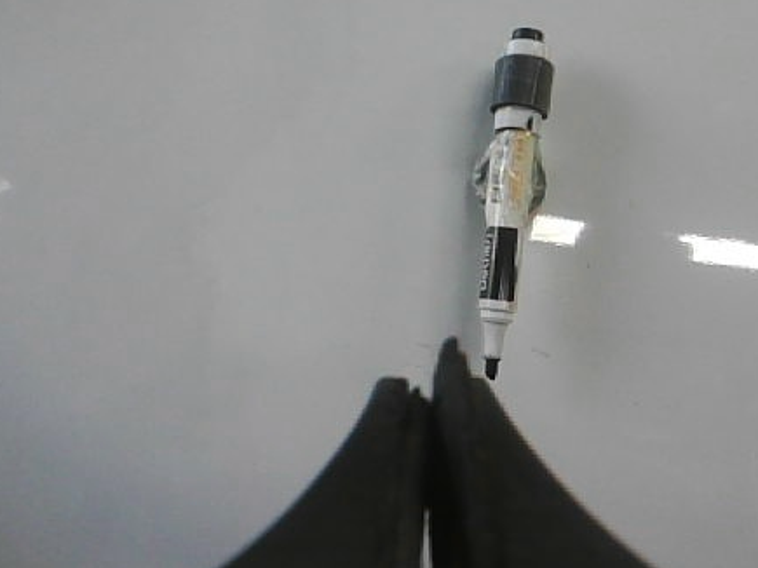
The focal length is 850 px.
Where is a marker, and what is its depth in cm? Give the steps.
Position in the image: (525, 72)
Endpoints: (497, 372), (522, 28)
Size in the image = √((522 − 497)² + (372 − 28)²) = 345 px
Real size ≈ 13.9 cm
Depth = focal length × real size / size in the image = 850 × 13.9 / 345 = 34.2 cm
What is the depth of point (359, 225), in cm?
36.7
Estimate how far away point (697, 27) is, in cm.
36.4
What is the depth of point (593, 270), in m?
0.36
